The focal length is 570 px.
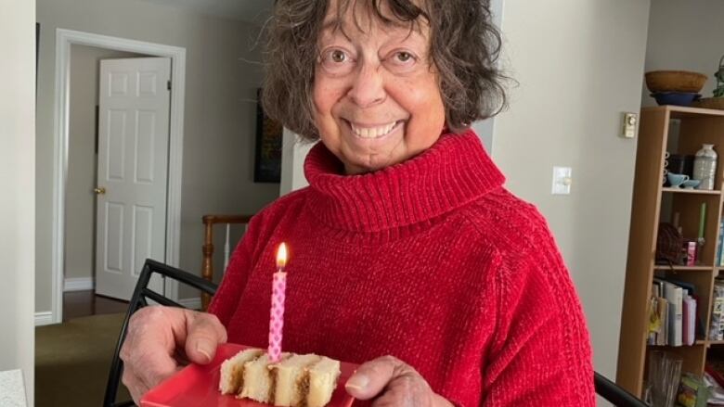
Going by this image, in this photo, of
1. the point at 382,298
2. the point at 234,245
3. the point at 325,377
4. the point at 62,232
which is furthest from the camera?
the point at 234,245

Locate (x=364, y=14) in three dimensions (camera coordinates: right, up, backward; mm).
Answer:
(3, 228, -693)

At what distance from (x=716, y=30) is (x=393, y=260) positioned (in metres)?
3.49

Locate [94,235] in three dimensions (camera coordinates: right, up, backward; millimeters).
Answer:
(-2358, -286, -5062)

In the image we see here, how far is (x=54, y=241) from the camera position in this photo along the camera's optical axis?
404cm

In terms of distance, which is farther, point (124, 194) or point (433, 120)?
point (124, 194)

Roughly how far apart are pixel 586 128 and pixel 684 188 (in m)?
0.77

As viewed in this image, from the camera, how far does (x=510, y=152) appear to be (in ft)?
7.75

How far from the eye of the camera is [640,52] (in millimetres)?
2607

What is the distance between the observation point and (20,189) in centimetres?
200

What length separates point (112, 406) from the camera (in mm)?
1333

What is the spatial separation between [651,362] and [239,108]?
11.5 ft

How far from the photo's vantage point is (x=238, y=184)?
15.9 feet

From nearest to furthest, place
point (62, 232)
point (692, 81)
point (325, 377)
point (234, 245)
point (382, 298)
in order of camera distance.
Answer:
point (325, 377) < point (382, 298) < point (692, 81) < point (62, 232) < point (234, 245)

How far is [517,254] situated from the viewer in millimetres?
631

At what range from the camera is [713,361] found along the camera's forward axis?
320 centimetres

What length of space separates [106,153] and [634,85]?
397 cm

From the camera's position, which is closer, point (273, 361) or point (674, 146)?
point (273, 361)

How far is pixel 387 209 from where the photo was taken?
0.71m

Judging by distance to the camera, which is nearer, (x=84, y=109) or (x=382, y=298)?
(x=382, y=298)

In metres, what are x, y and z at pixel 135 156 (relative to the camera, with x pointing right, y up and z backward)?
(-1.79, 0.38, -4.56)

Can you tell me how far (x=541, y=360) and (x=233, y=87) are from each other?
14.8ft

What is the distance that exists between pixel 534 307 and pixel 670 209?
3058mm
